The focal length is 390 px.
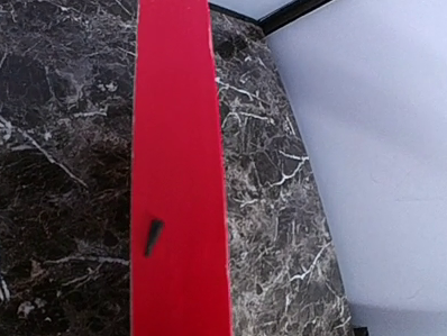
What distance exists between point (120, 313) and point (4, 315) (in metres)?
0.116

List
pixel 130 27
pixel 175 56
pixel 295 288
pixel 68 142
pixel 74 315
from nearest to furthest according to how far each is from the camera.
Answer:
1. pixel 175 56
2. pixel 74 315
3. pixel 68 142
4. pixel 130 27
5. pixel 295 288

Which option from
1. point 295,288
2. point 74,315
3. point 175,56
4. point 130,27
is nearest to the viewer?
point 175,56

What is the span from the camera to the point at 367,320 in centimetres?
78.5

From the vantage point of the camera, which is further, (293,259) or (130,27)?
(293,259)

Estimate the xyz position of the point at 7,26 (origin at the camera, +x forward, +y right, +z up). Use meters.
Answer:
(0.327, -0.214, 0.145)

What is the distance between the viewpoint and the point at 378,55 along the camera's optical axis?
73.4 centimetres

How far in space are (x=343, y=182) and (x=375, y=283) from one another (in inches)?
9.10

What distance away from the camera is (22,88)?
0.326 meters

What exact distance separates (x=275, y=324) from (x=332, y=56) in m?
0.556

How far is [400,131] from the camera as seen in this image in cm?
72.7

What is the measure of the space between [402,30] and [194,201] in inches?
30.54

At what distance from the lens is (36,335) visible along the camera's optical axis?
270 mm

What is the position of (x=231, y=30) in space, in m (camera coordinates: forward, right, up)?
(0.683, 0.020, 0.255)

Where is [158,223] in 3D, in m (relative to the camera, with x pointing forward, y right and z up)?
(0.078, -0.013, -0.011)

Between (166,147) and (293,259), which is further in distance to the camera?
(293,259)

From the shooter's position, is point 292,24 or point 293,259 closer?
point 293,259

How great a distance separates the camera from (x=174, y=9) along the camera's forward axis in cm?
10.1

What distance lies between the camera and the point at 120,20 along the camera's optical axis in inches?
18.16

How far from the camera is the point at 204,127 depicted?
8.9cm

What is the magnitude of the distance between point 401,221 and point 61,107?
2.211ft

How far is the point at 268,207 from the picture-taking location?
0.592 metres

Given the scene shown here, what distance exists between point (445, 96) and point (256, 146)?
15.80 inches
